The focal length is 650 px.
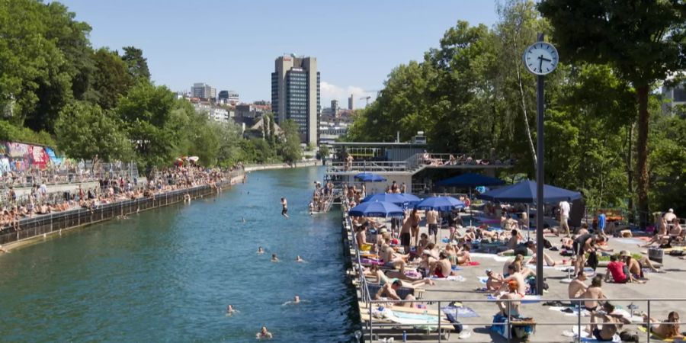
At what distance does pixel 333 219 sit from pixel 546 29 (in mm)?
21861

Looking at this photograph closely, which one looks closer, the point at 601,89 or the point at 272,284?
the point at 272,284

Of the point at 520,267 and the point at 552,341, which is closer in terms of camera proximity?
the point at 552,341

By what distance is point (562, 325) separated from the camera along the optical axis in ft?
44.1

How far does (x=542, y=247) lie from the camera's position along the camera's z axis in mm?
15359

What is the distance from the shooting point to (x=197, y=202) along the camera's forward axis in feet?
232

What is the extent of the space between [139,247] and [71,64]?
42.8 meters

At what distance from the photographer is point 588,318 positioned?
45.3 feet

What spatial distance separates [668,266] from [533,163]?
76.1 feet

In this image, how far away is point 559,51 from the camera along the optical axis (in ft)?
96.4

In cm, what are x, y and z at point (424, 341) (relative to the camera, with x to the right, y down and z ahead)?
(163, 339, 1283)

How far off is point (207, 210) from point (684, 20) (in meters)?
44.4

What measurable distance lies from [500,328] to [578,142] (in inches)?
1190

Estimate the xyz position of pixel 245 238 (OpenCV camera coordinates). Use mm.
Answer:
(-6357, 4378, 41875)

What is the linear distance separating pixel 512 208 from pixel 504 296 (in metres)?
22.2

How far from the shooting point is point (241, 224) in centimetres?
4956

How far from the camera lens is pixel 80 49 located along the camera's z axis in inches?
3036

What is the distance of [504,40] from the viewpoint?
141 ft

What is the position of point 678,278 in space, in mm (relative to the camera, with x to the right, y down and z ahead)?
(9441, 3011, 18141)

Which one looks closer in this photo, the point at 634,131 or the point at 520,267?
the point at 520,267

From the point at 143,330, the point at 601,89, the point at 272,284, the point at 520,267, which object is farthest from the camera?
the point at 601,89

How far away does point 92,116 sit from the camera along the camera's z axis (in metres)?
60.5

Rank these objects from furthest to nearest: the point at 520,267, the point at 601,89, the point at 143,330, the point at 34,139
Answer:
the point at 34,139 → the point at 601,89 → the point at 143,330 → the point at 520,267
